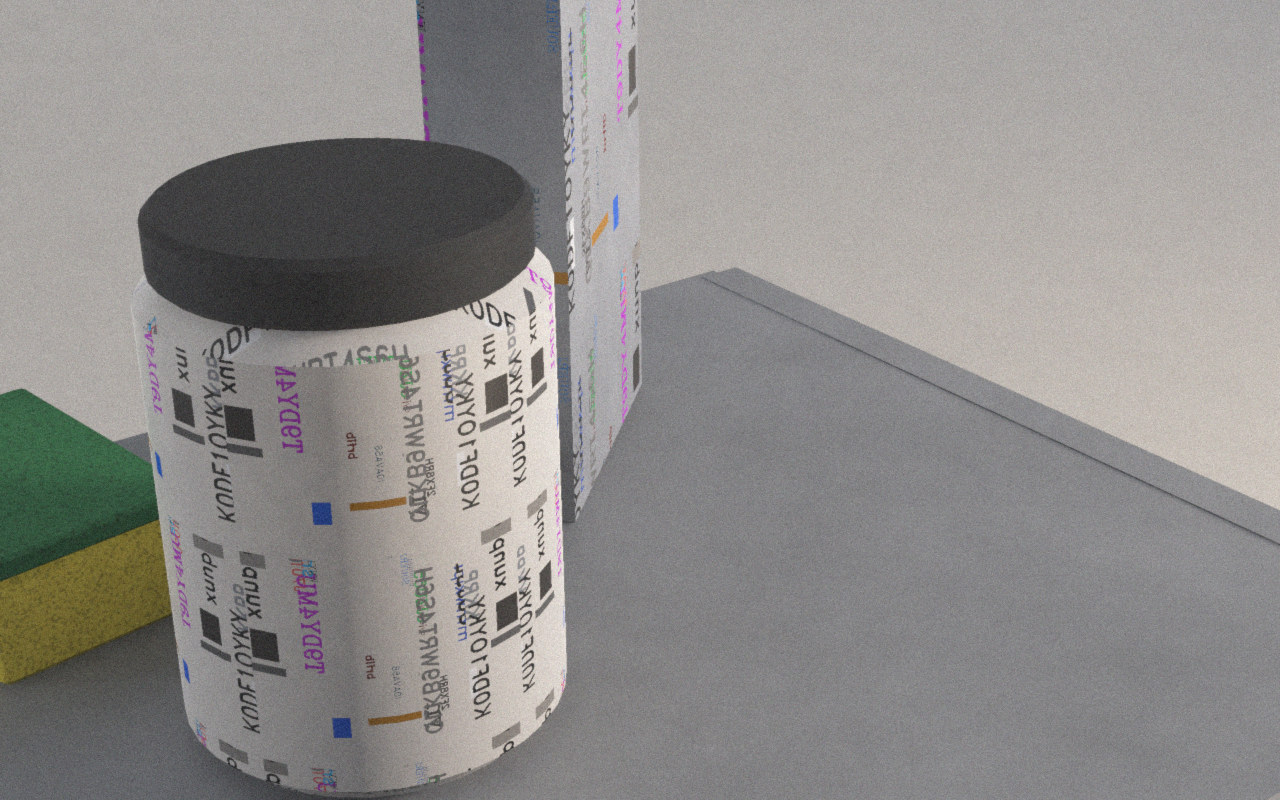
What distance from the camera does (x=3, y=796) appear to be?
0.416m

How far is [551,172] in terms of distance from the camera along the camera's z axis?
48.3cm

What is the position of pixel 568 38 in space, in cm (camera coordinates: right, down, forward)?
(-1.8, -9.1, 47.5)

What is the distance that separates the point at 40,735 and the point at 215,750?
0.049 meters

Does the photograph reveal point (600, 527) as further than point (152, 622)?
Yes

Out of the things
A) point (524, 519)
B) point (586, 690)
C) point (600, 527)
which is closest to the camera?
point (524, 519)

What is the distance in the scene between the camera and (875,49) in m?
2.164

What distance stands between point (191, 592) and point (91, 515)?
7.1 cm

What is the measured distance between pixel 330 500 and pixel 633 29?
0.746 ft

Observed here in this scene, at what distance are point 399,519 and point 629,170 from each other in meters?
0.210

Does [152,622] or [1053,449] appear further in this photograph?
[1053,449]

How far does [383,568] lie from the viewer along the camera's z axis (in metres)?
0.384

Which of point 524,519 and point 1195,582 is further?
point 1195,582

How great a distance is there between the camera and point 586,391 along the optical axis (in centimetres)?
52.7

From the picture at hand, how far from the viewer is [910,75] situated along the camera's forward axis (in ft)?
6.766

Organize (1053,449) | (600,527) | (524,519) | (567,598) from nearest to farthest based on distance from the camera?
(524,519), (567,598), (600,527), (1053,449)

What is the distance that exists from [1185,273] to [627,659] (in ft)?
3.789

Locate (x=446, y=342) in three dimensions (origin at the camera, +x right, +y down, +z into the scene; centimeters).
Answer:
(-3.8, -1.1, 37.2)

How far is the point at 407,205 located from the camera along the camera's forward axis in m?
0.388

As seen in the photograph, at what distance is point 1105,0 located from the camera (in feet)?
7.769

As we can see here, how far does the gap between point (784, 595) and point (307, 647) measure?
145 mm

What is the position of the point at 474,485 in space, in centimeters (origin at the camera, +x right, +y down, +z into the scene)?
(-3.4, 1.8, 38.7)

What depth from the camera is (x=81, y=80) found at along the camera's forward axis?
2.083 metres
